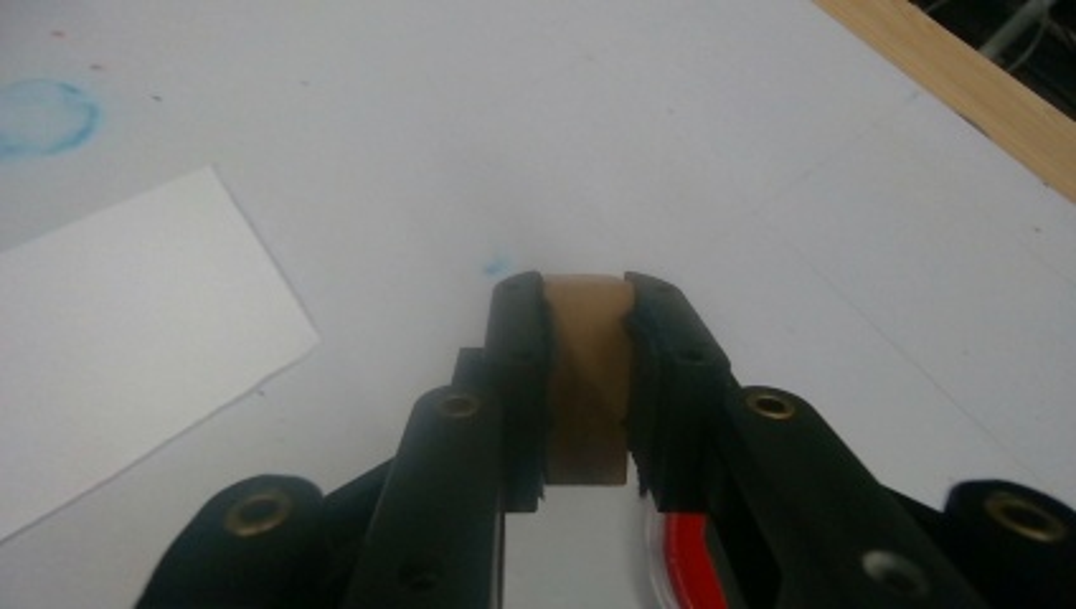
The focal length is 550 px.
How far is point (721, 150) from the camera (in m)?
0.273
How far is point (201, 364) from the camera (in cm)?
19.8
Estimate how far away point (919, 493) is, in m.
0.209
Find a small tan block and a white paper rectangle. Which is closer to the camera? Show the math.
Small tan block: at (587, 379), depth ≈ 10.0 cm
White paper rectangle: at (125, 331), depth ≈ 20.0 cm
Depths: 10.0 < 20.0
Closer: small tan block
